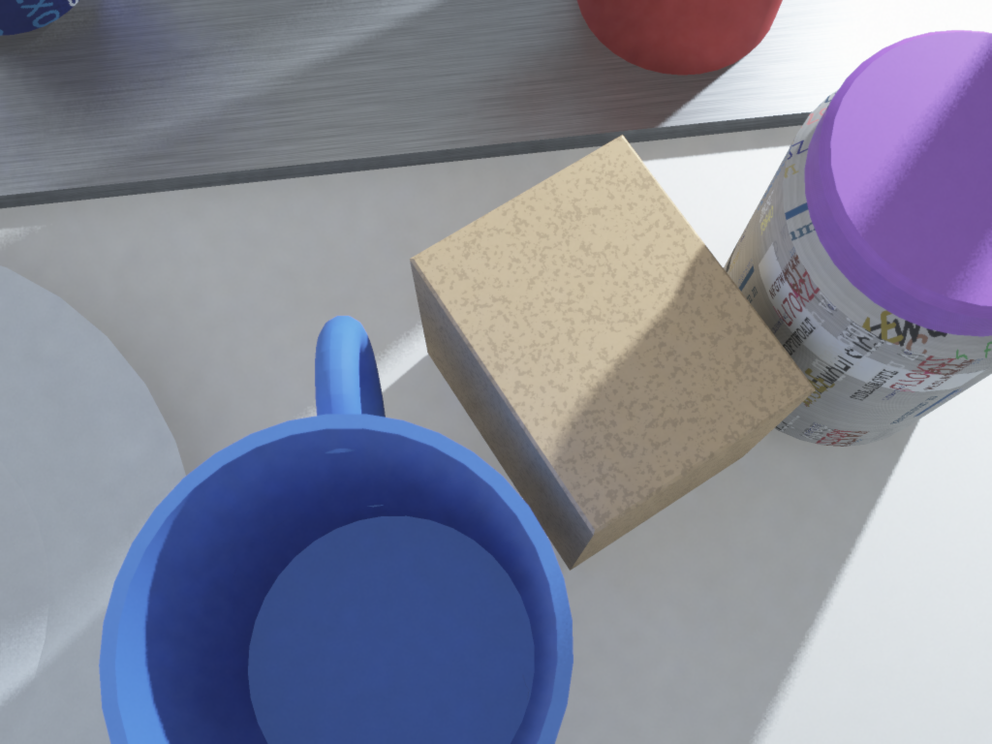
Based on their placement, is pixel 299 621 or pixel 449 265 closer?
pixel 449 265

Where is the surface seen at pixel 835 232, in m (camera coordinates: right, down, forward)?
(0.074, -0.030, 0.227)

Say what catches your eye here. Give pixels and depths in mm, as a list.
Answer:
- mug (339, 589): 308 mm

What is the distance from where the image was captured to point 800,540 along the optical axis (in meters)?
0.316

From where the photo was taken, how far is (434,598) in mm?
307

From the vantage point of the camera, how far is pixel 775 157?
1.162 ft

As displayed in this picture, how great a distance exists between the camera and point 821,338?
0.254 m

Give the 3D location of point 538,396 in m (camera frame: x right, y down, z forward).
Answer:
(0.010, 0.006, 0.249)

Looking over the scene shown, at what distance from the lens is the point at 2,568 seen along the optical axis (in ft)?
1.014

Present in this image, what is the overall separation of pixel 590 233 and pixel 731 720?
0.148 meters

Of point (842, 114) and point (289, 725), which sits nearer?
point (842, 114)

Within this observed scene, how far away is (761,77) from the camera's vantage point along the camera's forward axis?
1.159ft

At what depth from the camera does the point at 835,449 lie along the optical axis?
324 millimetres

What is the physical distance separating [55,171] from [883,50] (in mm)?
256

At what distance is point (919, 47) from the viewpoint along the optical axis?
0.235 m

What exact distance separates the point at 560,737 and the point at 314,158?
0.198 m

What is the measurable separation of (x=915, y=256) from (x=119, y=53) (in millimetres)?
269

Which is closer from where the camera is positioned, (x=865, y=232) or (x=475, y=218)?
(x=865, y=232)
